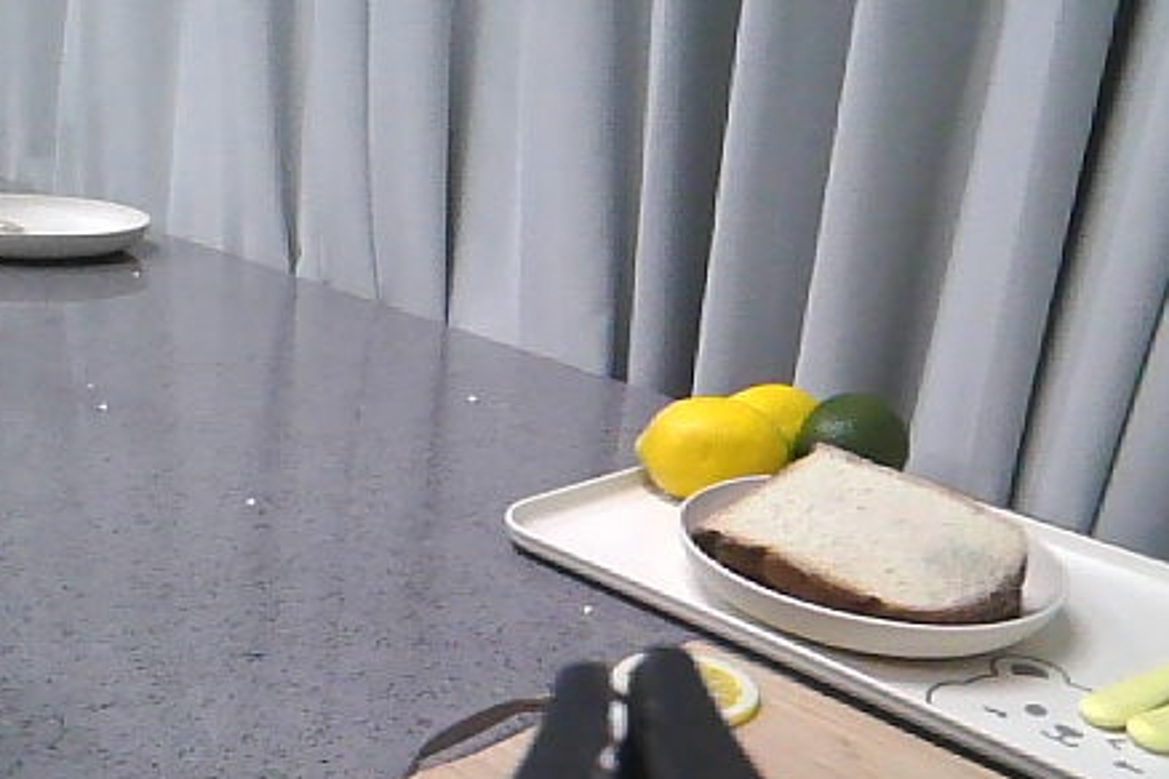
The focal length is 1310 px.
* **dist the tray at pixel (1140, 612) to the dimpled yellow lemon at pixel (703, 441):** 248mm.
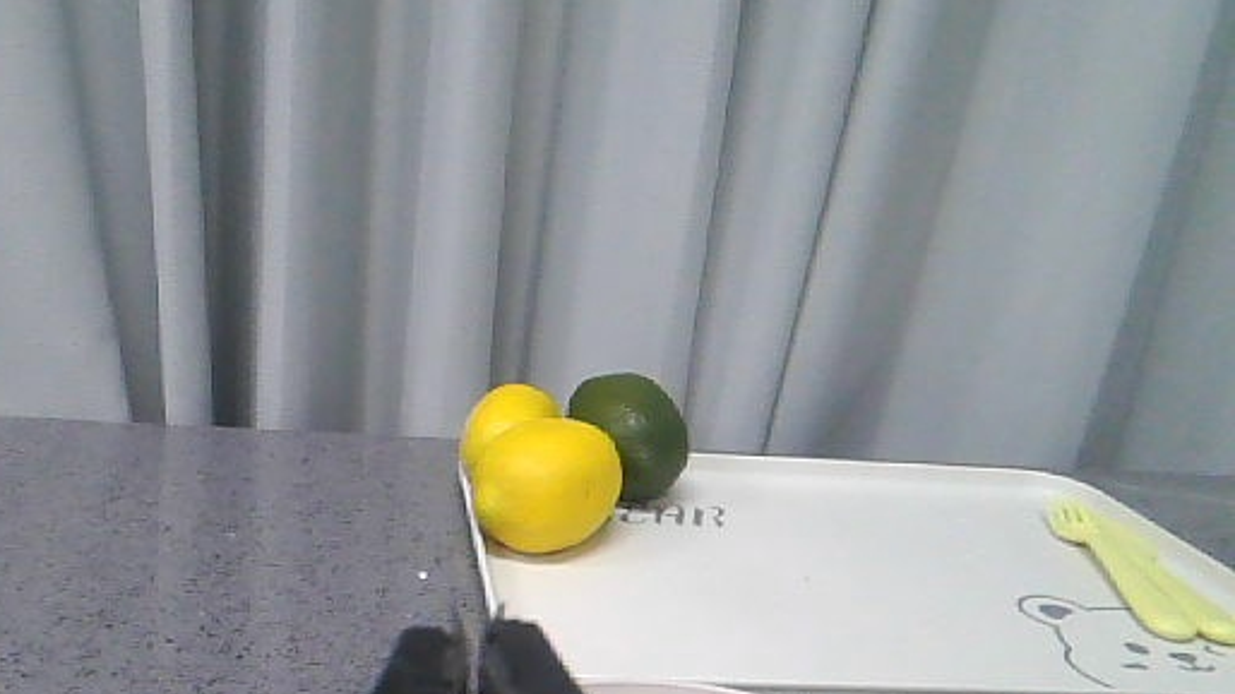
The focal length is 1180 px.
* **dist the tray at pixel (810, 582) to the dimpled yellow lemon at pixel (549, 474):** 138mm.
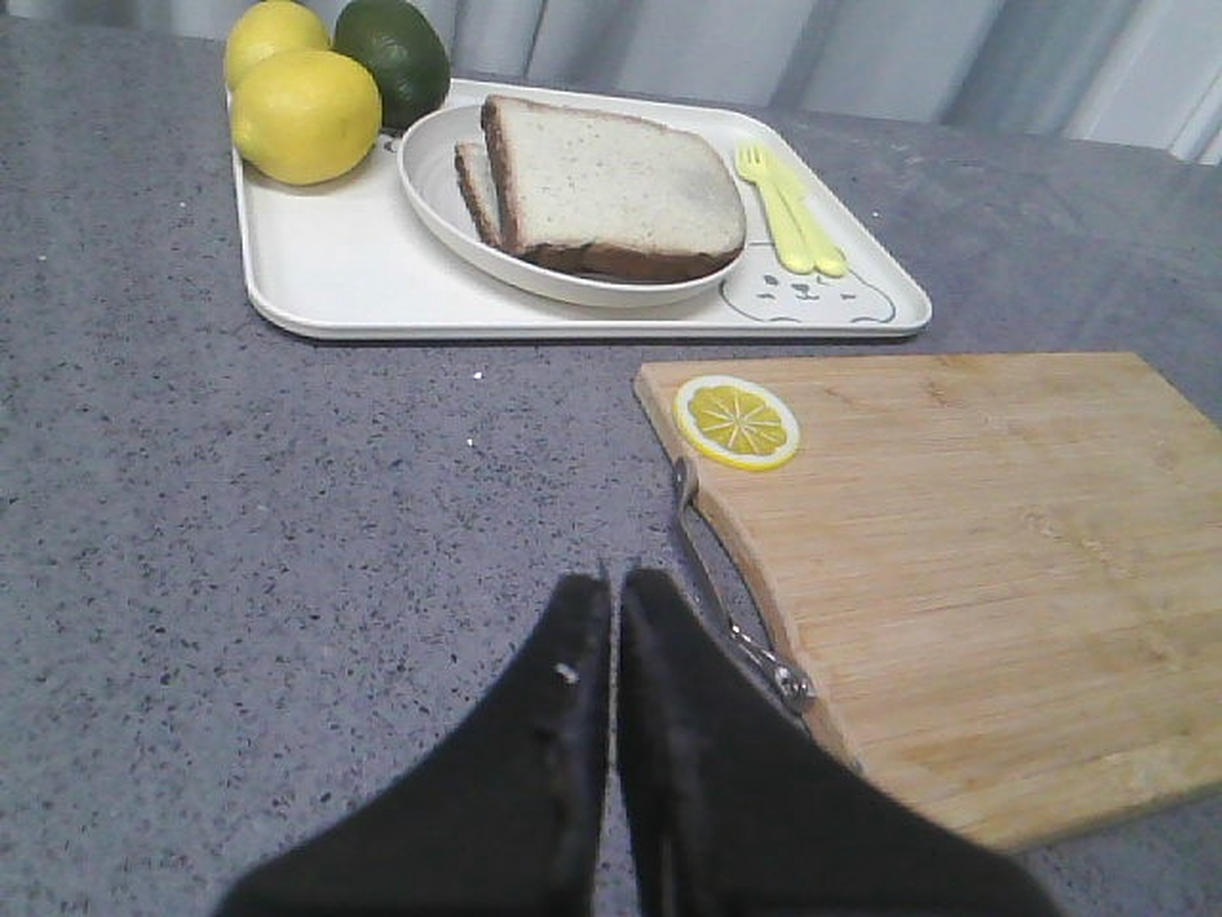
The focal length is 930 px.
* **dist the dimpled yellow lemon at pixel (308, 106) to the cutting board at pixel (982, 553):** 374mm.
